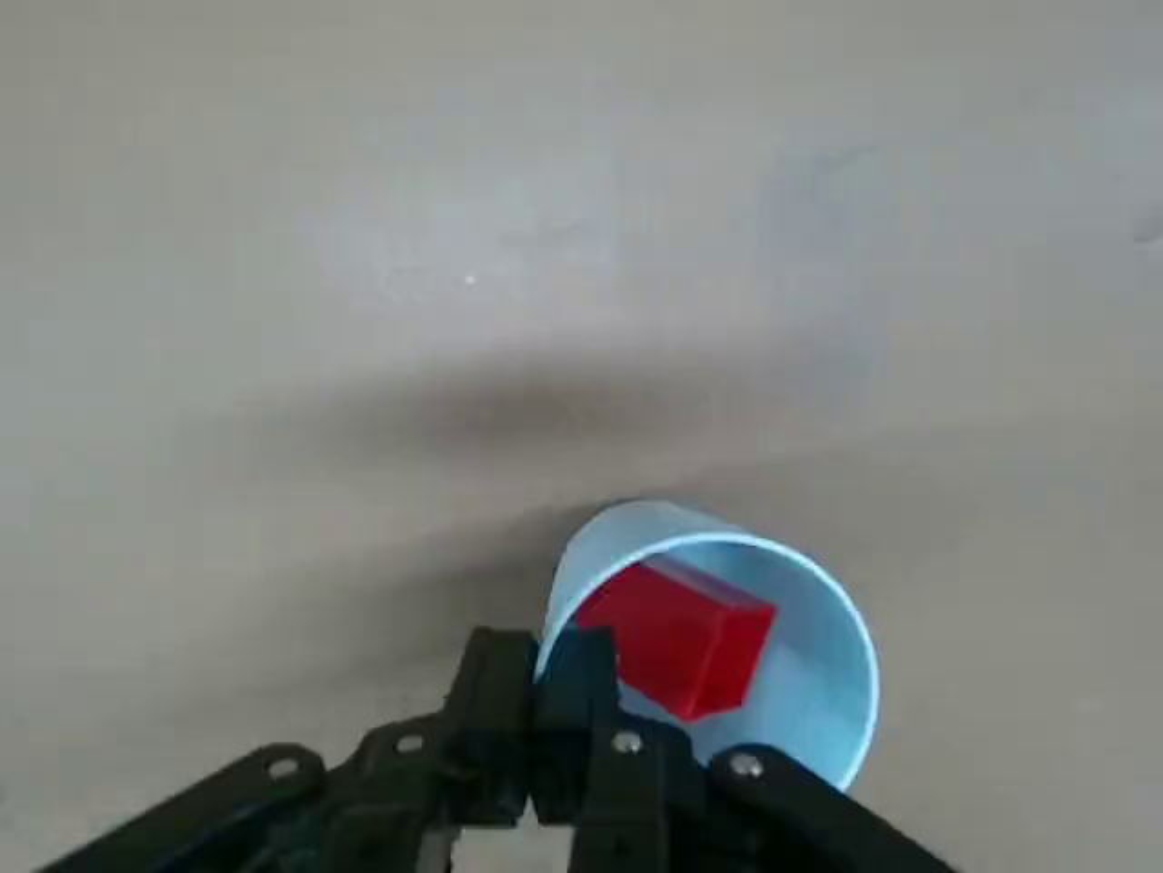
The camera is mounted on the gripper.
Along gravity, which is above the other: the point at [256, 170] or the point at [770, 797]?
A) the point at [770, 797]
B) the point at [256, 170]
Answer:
A) the point at [770, 797]
